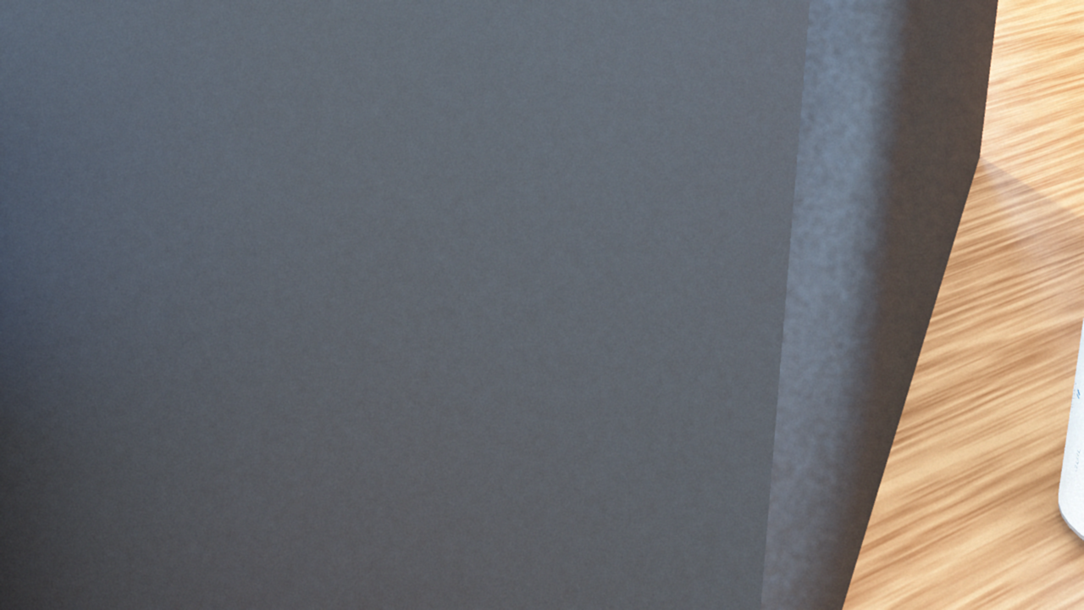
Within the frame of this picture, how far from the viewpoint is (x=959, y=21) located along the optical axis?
498 mm

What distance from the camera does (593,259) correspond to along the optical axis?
27.3 cm

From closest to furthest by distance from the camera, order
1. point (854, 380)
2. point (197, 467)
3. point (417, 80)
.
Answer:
point (417, 80) → point (197, 467) → point (854, 380)

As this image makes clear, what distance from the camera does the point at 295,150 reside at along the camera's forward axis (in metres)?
0.28

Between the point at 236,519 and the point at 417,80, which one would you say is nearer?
the point at 417,80

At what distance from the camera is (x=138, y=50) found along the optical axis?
281 mm

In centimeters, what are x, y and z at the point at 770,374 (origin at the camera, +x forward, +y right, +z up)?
(27.2, 3.0, -0.9)

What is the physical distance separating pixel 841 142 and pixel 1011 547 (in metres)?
0.16

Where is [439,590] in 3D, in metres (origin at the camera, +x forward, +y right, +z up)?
(0.300, -0.015, -0.041)

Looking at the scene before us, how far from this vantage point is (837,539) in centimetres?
38.0

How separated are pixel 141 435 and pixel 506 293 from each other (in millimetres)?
64

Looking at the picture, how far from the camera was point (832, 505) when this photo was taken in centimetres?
36.3

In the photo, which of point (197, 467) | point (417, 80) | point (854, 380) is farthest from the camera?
point (854, 380)

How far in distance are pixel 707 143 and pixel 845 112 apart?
47 mm

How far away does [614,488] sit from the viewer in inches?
11.25

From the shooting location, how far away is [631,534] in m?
0.29

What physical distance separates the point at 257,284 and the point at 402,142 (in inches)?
1.26

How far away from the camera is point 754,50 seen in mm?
256

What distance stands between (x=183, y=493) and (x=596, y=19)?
0.10 metres

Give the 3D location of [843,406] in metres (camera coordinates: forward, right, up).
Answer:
(0.356, 0.052, -0.017)

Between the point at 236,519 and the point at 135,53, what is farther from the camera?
the point at 236,519

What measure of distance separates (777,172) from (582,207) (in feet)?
0.09
